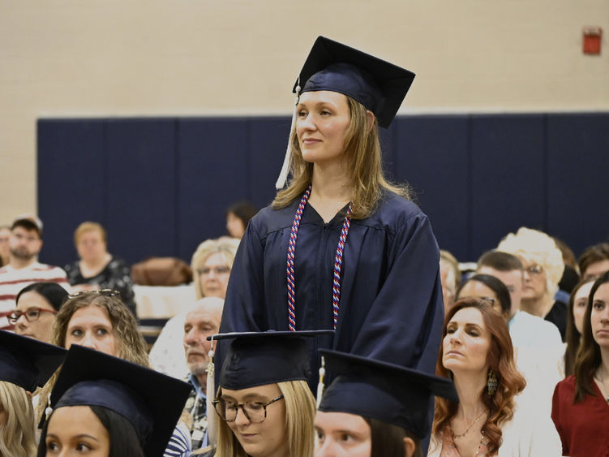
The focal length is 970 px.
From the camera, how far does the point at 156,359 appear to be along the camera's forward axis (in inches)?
222

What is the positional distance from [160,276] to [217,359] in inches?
287

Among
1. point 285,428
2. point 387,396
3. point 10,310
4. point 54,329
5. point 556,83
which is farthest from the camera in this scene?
point 556,83

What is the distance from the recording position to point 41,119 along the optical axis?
1263 centimetres

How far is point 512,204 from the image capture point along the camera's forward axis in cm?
1199

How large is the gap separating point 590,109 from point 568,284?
15.5 ft

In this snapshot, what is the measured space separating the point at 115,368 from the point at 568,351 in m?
2.91

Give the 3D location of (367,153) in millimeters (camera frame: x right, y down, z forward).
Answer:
(211, -248, 3240)

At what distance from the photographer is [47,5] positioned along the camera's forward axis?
1256 cm

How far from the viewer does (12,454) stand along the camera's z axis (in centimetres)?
341

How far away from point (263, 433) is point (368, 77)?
1.24 m

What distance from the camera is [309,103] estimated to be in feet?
10.5

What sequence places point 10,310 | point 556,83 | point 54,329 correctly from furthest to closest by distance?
point 556,83, point 10,310, point 54,329

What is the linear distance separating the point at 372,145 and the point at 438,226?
29.1ft

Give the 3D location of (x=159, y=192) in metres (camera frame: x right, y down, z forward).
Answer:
(-1.88, -0.46, 12.60)

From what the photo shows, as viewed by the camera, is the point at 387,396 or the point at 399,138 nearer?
the point at 387,396

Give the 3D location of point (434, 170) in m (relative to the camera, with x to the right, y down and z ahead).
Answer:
(1.60, -0.71, 12.02)

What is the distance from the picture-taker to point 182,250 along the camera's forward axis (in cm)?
1252

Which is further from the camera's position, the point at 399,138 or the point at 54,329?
the point at 399,138

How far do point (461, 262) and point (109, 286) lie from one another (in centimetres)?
490

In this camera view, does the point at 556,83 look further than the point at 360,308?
Yes

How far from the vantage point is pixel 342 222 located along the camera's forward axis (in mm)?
3189

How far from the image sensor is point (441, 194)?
39.4ft
